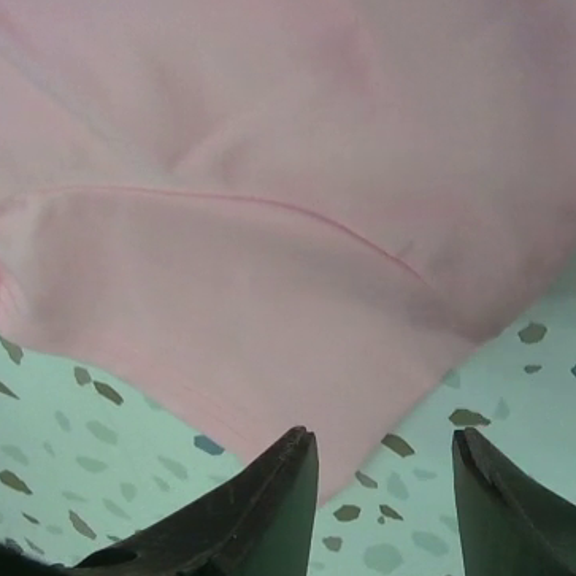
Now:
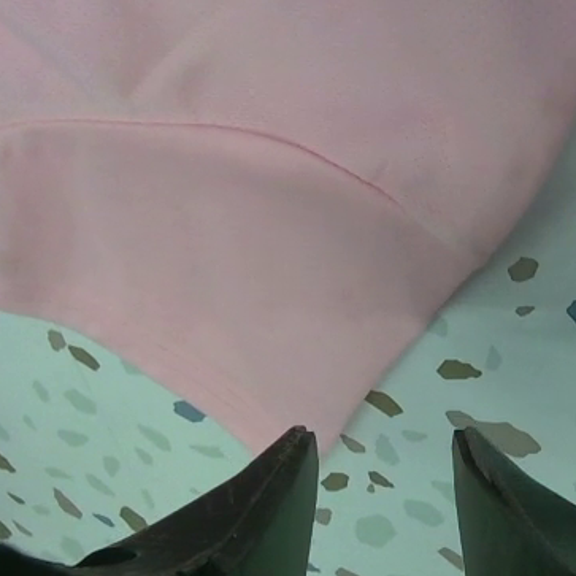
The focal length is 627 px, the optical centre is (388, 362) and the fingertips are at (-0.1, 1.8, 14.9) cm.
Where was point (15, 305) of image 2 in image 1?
[45, 345]
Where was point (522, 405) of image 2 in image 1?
[527, 450]
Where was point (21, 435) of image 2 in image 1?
[40, 460]
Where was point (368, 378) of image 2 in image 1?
[384, 423]
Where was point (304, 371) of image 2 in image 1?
[323, 415]
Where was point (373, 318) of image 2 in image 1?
[391, 371]
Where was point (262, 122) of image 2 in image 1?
[299, 200]
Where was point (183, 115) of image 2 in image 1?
[223, 188]
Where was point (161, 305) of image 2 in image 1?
[188, 350]
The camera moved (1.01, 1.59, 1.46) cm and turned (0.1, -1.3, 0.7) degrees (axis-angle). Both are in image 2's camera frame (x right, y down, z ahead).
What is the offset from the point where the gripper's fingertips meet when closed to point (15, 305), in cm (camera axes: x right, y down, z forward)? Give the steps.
In image 1: (45, 345)
Lens distortion: small
Without the rotation = (45, 345) rotated by (-0.1, 1.3, -0.7) degrees = (63, 350)
Disparity in x = 63 - 15 = 48 px
Pixels from centre = 63 - 388 = -325 px
Depth = (focal length * move right - pixels from centre * move ahead) / disparity = (627 * 1.01 - (-325) * 1.46) / 48 = (633.27 - (-474.5)) / 48 = 1107.77 / 48 = 23.1 cm
Right of the camera: about -14.0 cm
Down from the camera: about -2.1 cm
From the fingertips = (right, down, depth) - fingertips = (-14.0, -2.1, 23.1) - (-0.1, 1.8, 14.9) = (-13.9, -3.9, 8.2) cm
Between the fingers? no
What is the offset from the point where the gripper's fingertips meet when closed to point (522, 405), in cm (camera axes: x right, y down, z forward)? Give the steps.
In image 1: (527, 450)
Lens distortion: small
Without the rotation = (527, 450) rotated by (-0.1, 1.3, -0.7) degrees = (543, 450)
Disparity in y = 450 - 405 = 45 px
Pixels from centre = 450 - 362 = 88 px
Depth = (focal length * move down - pixels from centre * move ahead) / disparity = (627 * 1.59 - 88 * 1.46) / 45 = (996.93 - 128.48) / 45 = 868.45 / 45 = 19.3 cm
Right of the camera = (x - centre x) * depth / focal length = (522 - 388) * 19.3 / 627 = 4.1 cm
Down from the camera = (y - centre y) * depth / focal length = (405 - 362) * 19.3 / 627 = 1.3 cm
From the fingertips = (right, down, depth) - fingertips = (4.1, 1.3, 19.3) - (-0.1, 1.8, 14.9) = (4.2, -0.5, 4.4) cm
Between the fingers? no
